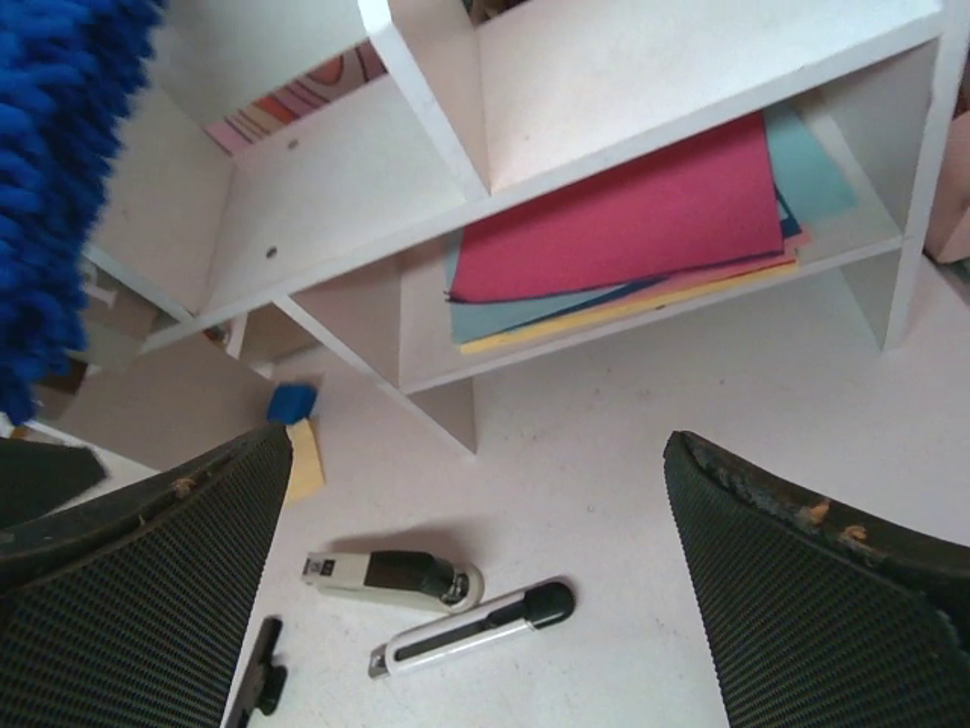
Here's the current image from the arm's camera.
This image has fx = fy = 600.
How far are the tips of the gripper jaws from the bookshelf?
[a] 0.219 meters
[b] 1.156 meters
[c] 0.381 meters
[d] 0.664 meters
a
